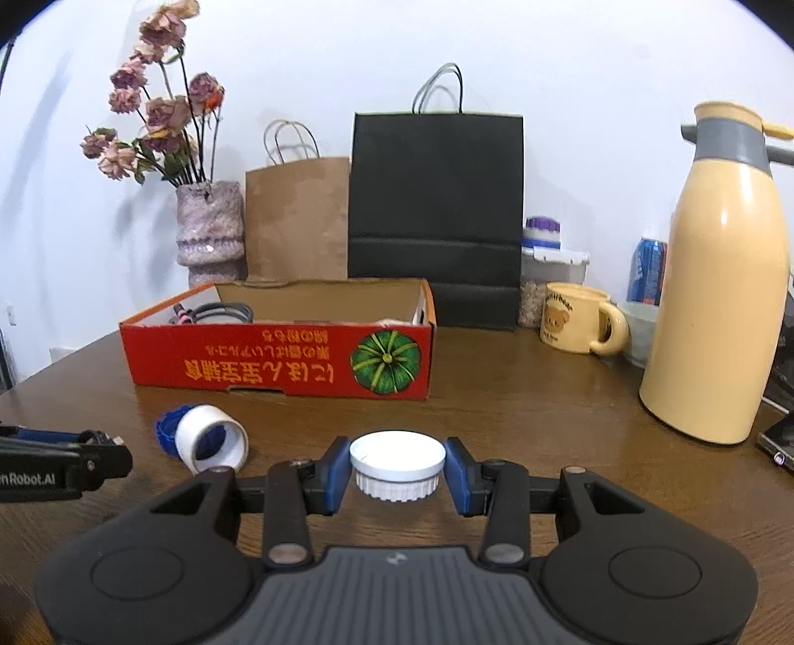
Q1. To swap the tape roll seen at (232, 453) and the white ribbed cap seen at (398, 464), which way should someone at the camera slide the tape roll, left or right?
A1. Right.

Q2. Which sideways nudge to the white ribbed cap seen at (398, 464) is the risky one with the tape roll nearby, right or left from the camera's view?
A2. Left.

